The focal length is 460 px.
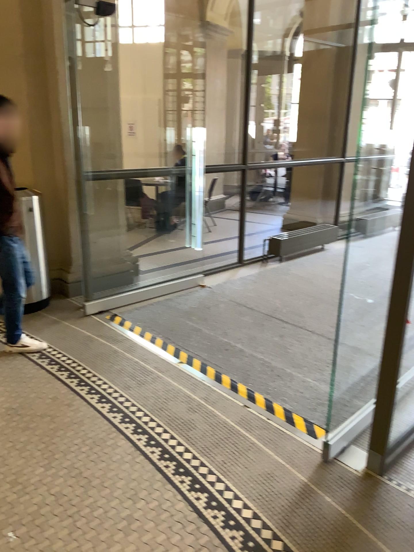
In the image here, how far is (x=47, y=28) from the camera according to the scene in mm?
3770

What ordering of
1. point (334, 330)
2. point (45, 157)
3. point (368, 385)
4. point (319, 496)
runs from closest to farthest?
point (319, 496) < point (368, 385) < point (334, 330) < point (45, 157)

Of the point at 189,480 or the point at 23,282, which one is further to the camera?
the point at 23,282

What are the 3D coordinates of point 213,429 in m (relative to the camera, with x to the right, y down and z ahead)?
(0.03, 0.83, 2.46)

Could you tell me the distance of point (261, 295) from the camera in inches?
175

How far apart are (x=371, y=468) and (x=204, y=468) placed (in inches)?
30.5

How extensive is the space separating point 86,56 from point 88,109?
435 mm

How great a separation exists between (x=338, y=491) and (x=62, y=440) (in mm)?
1363

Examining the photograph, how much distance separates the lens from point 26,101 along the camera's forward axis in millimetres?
4020

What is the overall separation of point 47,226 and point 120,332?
1421mm

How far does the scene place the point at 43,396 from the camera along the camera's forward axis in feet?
8.91

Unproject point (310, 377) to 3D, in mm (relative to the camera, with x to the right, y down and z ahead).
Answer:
(668, 670, 2992)

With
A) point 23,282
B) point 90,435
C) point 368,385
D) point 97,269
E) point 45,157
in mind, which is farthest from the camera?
point 97,269

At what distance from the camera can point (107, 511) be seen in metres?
1.92

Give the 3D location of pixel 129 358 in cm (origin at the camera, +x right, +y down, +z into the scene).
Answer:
(-55, 58, 321)

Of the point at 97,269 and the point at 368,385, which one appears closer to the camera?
the point at 368,385

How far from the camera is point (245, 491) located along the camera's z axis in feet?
6.68

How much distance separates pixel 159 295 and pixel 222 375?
1.65m

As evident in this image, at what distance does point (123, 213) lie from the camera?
4.86 metres

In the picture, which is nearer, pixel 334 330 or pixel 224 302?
pixel 334 330

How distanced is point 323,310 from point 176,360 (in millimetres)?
1570

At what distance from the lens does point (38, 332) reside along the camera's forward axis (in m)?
3.56

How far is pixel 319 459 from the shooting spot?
2.23 meters
